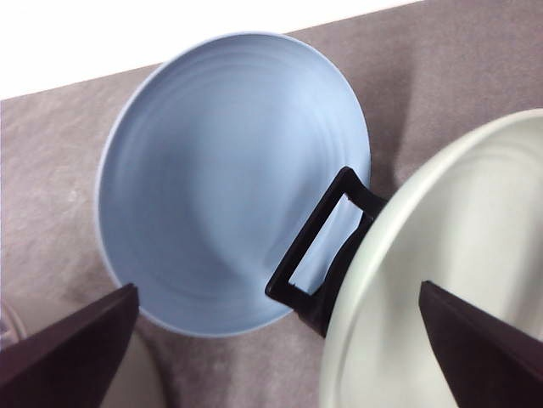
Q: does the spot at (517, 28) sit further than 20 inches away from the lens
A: no
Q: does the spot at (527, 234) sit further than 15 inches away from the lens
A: no
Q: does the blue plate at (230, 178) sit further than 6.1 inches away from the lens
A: yes
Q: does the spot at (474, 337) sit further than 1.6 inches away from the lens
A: yes
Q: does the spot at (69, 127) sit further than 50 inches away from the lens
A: no
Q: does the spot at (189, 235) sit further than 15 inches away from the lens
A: no
